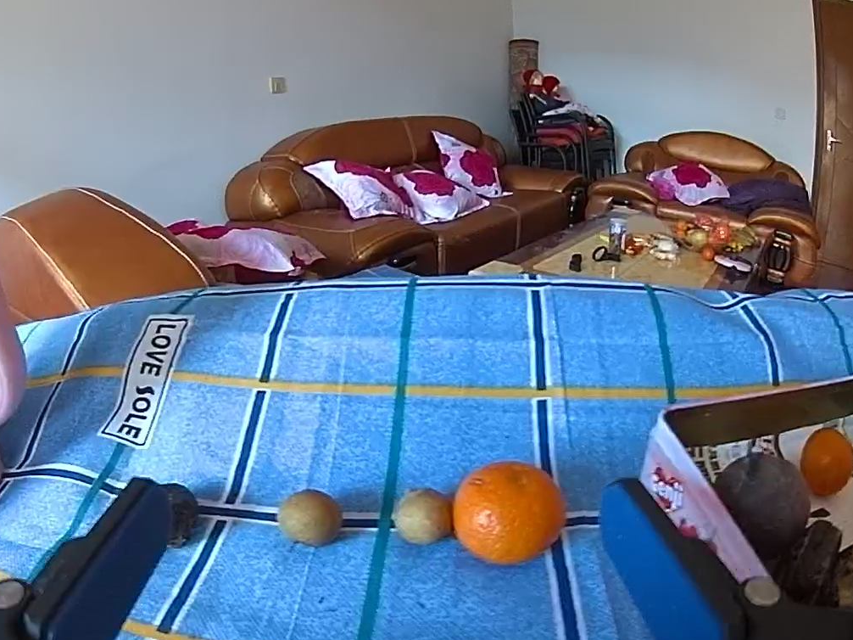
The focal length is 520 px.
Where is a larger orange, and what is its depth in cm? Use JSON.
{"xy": [508, 512], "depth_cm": 19.1}
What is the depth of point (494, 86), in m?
3.816
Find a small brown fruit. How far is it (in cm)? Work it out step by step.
Location: (423, 516)
Endpoints: (392, 518), (451, 515)
Size in the image = sqrt((451 - 392)**2 + (518 - 515)**2) = 59 px
Physical size ~ 2.5 cm
Distance from the camera = focal length * physical size / size in the image = 520 * 2.5 / 59 = 22.0 cm
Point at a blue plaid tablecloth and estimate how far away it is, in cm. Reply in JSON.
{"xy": [363, 603], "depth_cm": 18.6}
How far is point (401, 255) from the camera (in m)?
1.987
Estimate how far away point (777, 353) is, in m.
0.259
